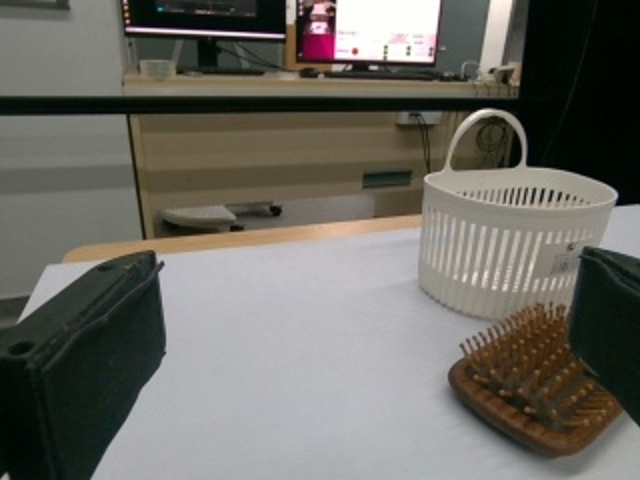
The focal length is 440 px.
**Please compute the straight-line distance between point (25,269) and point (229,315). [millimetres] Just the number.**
1326

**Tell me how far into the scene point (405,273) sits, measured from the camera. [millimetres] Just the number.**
432

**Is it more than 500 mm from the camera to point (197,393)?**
no

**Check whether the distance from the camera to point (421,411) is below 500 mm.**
yes

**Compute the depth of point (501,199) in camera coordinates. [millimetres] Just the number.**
424

